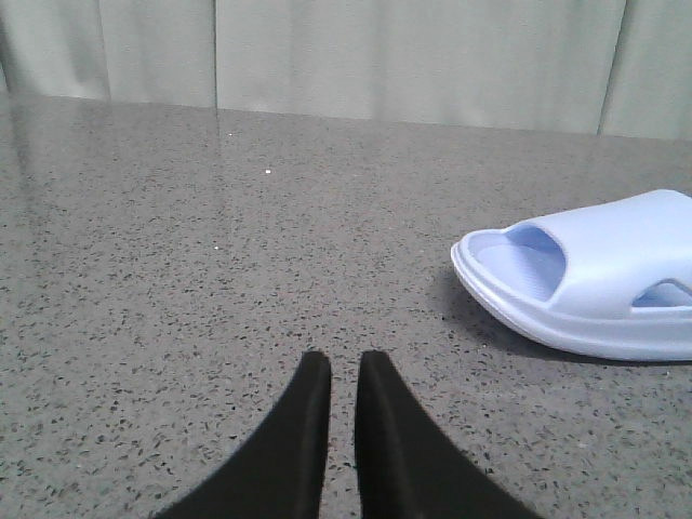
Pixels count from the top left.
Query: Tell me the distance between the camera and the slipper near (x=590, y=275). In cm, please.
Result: 24.0 centimeters.
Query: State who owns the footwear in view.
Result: I can't tell from the photo who owns it.
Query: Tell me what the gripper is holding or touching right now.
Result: The gripper doesn't appear to be holding or touching anything.
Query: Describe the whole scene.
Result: A pale, open-toed slipper rests on the right side of a speckled grey surface, partly cut off by the edge of the photo. Behind the surface is a pale, panelled backdrop, and two dark gripper fingers reach in from the bottom. The rest of the surface is mostly empty.
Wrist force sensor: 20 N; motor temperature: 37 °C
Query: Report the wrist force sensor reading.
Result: 20 N
